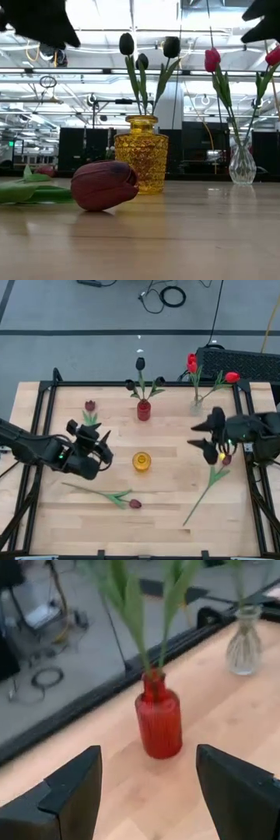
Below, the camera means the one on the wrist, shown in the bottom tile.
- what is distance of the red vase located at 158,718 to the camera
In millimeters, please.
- 339 mm
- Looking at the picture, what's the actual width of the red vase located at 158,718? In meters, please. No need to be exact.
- 0.06 m
